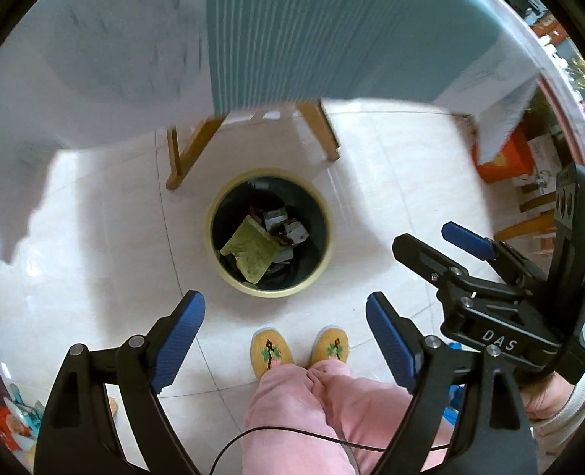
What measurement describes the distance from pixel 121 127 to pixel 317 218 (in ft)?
1.508

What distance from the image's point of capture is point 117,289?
0.578 metres

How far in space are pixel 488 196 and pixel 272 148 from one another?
48.96 inches

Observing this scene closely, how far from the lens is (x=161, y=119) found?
0.143 meters

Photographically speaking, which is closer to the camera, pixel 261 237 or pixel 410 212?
pixel 261 237

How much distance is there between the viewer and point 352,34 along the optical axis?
0.350 ft

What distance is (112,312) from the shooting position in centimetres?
56.4

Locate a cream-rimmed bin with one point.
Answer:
[269,291]

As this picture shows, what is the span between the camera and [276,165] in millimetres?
732

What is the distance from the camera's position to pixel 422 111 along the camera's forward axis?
919 millimetres

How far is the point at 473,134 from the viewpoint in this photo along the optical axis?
103.9 centimetres

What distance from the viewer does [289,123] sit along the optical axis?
0.756m

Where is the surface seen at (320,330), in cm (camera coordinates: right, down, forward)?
(8.8, 29.7, 70.8)

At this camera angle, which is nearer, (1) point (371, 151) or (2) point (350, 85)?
(2) point (350, 85)

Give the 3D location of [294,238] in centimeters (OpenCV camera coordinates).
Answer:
(0.5, 0.1, 58.9)

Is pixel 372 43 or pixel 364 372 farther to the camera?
pixel 364 372

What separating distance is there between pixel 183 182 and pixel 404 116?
95.4 centimetres

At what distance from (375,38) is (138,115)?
18.0 centimetres
